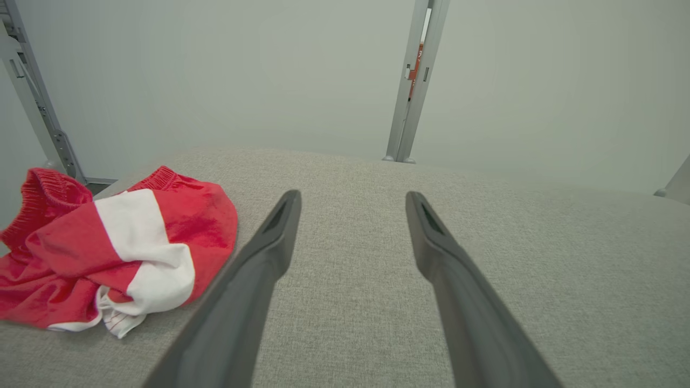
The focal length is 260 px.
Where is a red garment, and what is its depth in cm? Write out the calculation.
Pixel: (116, 257)
Edge pixels: (118, 194), (118, 337)
Size in the image = 337 − 194 = 143 px
Physical size ≈ 10.1 cm
Distance from the camera = focal length × physical size ÷ size in the image = 260 × 10.1 ÷ 143 = 18.4 cm
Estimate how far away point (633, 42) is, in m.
0.636
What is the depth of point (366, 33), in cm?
63.7
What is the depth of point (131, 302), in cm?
16.9
